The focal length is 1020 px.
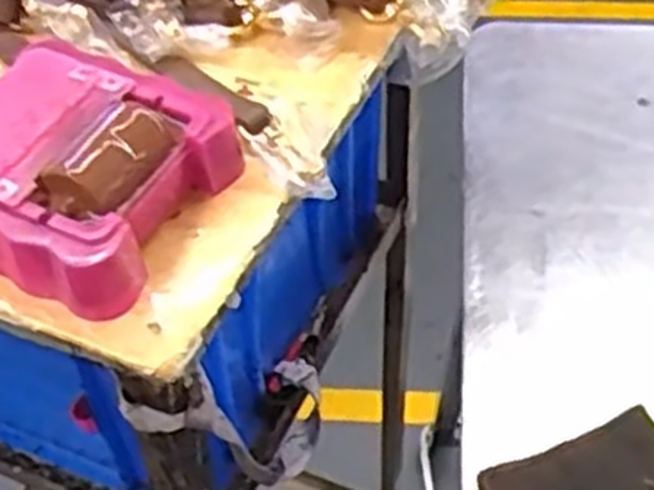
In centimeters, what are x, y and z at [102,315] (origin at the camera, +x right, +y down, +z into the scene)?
(-9.1, 2.9, 41.5)

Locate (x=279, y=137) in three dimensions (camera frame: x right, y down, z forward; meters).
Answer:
(-0.022, -0.049, 0.474)

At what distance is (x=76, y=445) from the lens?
758mm

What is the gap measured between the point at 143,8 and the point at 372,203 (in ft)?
1.356

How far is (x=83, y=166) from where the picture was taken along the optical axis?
422 millimetres

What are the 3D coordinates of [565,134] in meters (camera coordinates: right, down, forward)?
(0.185, -0.084, 0.793)

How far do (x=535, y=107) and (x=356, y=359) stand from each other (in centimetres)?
75.4

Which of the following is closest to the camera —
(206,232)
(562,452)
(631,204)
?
(206,232)

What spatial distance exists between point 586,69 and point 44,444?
0.517 m

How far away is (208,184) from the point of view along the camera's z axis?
1.500 feet

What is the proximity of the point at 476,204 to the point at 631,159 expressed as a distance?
131mm

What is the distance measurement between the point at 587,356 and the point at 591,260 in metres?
0.079

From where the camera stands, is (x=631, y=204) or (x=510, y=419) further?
(x=631, y=204)

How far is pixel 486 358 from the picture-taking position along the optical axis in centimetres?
67.0

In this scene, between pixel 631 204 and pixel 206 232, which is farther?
pixel 631 204

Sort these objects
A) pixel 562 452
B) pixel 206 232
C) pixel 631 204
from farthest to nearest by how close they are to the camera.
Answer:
pixel 631 204
pixel 562 452
pixel 206 232

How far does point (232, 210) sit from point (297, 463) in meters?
0.302

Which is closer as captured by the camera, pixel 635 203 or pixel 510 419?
pixel 510 419

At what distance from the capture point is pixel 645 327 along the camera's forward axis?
67.7cm

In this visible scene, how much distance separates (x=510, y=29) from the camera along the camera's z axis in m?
0.855

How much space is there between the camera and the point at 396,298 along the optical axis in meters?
1.056

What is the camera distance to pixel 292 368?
769 mm

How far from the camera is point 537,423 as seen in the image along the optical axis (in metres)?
0.643
